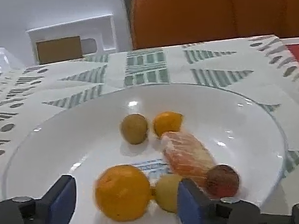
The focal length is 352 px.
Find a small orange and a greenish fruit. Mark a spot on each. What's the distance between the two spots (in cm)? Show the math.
Small orange: at (167, 122), depth ≈ 30.9 cm
Greenish fruit: at (134, 128), depth ≈ 31.2 cm
Difference in the image plane ≈ 2.9 cm
Depth difference = 31.2 − 30.9 = 0.3 cm
Straight-line distance = √(difference in the image plane² + depth difference²) = √(2.9² + 0.3²) = 2.9 cm
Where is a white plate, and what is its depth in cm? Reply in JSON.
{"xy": [270, 128], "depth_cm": 24.2}
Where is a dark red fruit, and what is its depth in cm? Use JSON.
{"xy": [223, 180], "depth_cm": 22.3}
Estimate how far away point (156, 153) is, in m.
0.30
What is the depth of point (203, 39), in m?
0.76
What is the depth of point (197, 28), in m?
0.76
